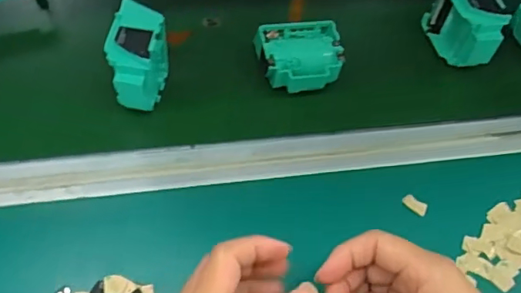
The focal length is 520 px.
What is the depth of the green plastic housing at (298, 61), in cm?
49.5
